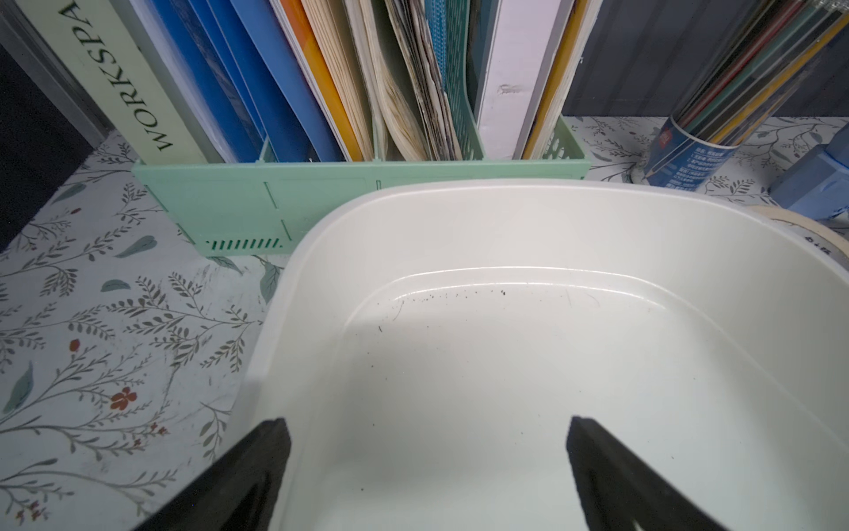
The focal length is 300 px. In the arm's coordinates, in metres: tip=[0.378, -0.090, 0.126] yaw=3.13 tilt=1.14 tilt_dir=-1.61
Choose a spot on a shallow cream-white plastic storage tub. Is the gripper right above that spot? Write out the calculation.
Shallow cream-white plastic storage tub: at (476, 312)
Where the gripper would land: (414, 474)
Offset right in the picture ≈ 0.049 m
Offset up in the picture ≈ 0.105 m
Picture right, in the arm's axes = (cos(yaw), sin(yaw)) = (cos(3.13), sin(3.13)) = (-1.000, 0.012)
Picture up, in the arm's axes = (-sin(yaw), cos(yaw)) = (-0.012, -1.000)
Move = offset right × picture right + offset up × picture up = 0.049 × (-1.000, 0.012) + 0.105 × (-0.012, -1.000) = (-0.050, -0.104) m
Target = tip + move = (0.378, -0.090) + (-0.050, -0.104) = (0.328, -0.194) m
Length of the move = √((-0.050)² + (-0.104)²) = 0.115 m
Lined up (within 0.02 m)? 0.115 ≥ 0.02, so no
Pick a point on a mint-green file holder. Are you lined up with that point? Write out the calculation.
Mint-green file holder: at (243, 209)
Where the gripper would land: (414, 474)
Offset right in the picture ≈ -0.136 m
Offset up in the picture ≈ 0.156 m
Picture right, in the arm's axes = (cos(yaw), sin(yaw)) = (cos(3.13), sin(3.13)) = (-1.000, 0.012)
Picture up, in the arm's axes = (-sin(yaw), cos(yaw)) = (-0.012, -1.000)
Move = offset right × picture right + offset up × picture up = -0.136 × (-1.000, 0.012) + 0.156 × (-0.012, -1.000) = (0.134, -0.158) m
Target = tip + move = (0.378, -0.090) + (0.134, -0.158) = (0.512, -0.248) m
Length of the move = √(0.134² + (-0.158)²) = 0.207 m
Lined up (within 0.02 m)? 0.207 ≥ 0.02, so no
